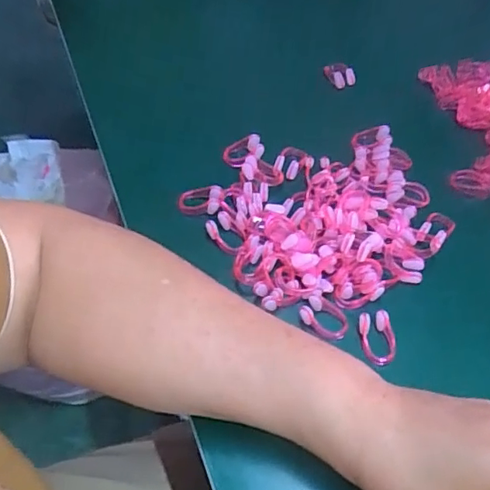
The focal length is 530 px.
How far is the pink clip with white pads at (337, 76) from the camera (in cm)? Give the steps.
Opposite edges: (324, 76), (356, 76)
Actual size ≈ 3.2 cm
Size in pixels = 356 - 324 = 32 px
Distance from the camera = focal length * actual size / size in pixels = 530 * 3.2 / 32 = 53.0 cm
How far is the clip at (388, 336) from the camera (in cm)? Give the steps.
Opposite edges: (376, 311), (386, 365)
Actual size ≈ 3.7 cm
Size in pixels = sqrt((386 - 376)^2 + (365 - 311)^2) = 55 px
Distance from the camera = focal length * actual size / size in pixels = 530 * 3.7 / 55 = 35.7 cm
